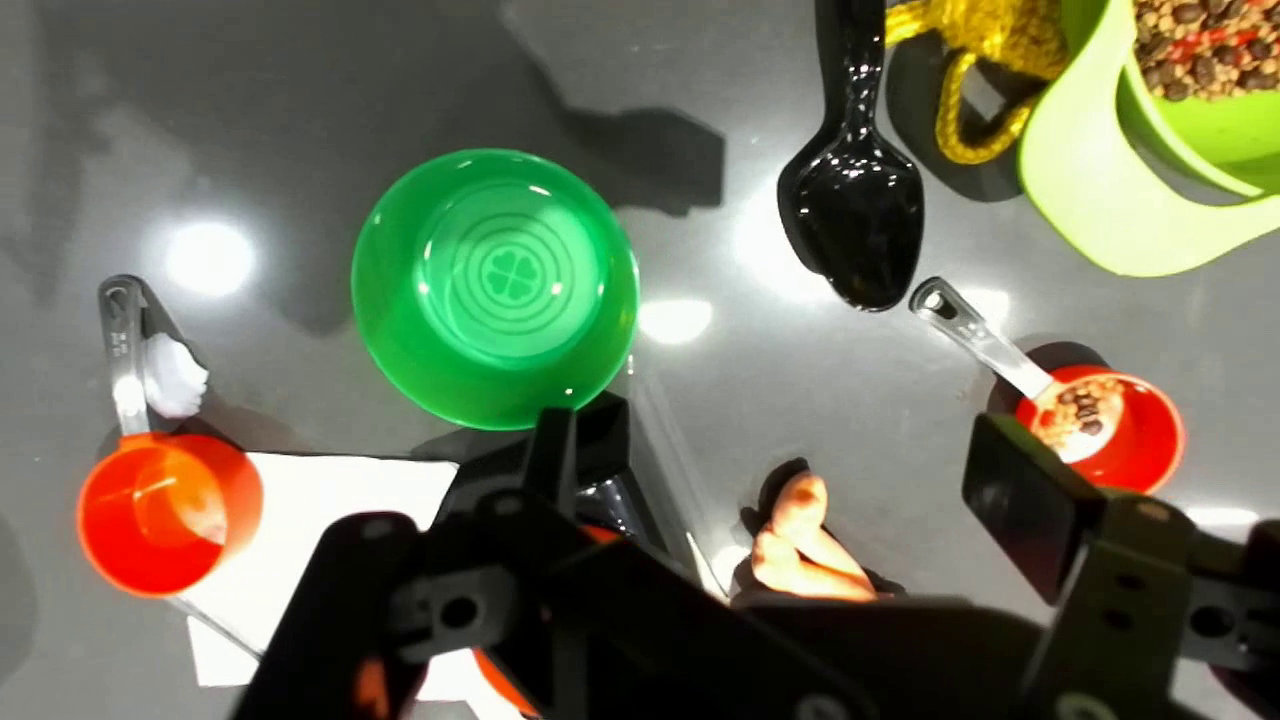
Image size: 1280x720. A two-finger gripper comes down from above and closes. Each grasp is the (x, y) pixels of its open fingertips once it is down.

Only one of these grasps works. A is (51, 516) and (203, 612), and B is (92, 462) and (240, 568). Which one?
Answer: B

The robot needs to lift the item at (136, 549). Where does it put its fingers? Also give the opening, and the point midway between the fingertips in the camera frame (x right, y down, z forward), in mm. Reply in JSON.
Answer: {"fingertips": [[97, 455], [250, 559]], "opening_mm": 89, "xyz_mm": [-238, 76, 377]}

